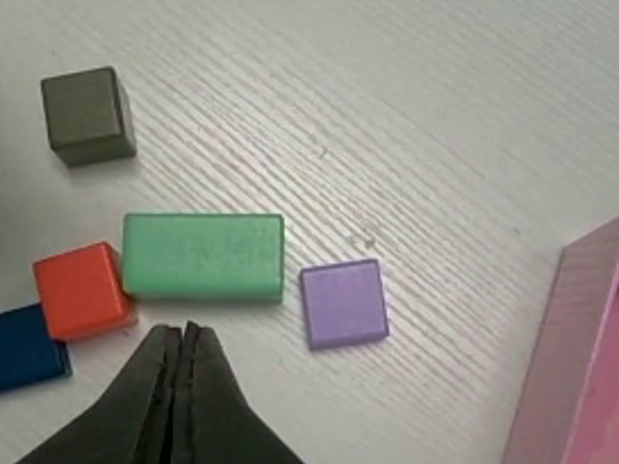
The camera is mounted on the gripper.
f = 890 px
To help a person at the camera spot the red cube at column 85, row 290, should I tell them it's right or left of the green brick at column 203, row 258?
Left.
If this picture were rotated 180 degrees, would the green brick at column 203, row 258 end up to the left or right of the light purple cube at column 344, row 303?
Right.
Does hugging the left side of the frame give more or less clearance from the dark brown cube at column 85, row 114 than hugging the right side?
Less.
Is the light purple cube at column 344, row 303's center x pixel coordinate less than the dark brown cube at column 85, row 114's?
No.
